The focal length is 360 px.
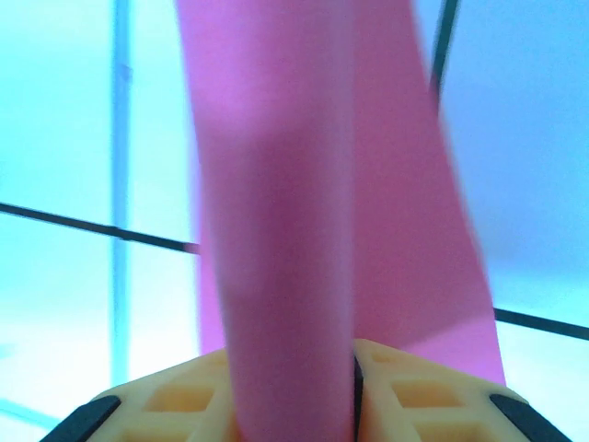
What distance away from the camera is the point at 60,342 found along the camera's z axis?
0.156 meters

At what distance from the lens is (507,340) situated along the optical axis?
0.362 ft

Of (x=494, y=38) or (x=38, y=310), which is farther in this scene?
(x=38, y=310)

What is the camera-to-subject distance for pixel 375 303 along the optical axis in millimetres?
96

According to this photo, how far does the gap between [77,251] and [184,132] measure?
0.223 ft

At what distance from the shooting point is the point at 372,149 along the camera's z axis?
88 mm

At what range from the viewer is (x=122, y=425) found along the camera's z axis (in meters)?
0.057

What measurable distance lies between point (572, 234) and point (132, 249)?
143 mm

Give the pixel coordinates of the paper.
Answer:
(303, 183)

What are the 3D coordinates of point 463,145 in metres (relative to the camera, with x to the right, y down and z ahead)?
(0.047, -0.022, 0.101)

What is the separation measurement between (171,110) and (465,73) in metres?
0.090

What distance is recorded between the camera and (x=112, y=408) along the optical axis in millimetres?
61

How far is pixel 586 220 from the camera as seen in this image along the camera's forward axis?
0.322 ft

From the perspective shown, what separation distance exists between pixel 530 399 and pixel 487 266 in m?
0.046

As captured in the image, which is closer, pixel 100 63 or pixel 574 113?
pixel 574 113

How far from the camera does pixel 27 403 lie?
0.170 metres

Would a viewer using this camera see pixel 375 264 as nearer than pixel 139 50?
Yes

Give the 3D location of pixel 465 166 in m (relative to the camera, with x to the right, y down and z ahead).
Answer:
(0.048, -0.017, 0.102)
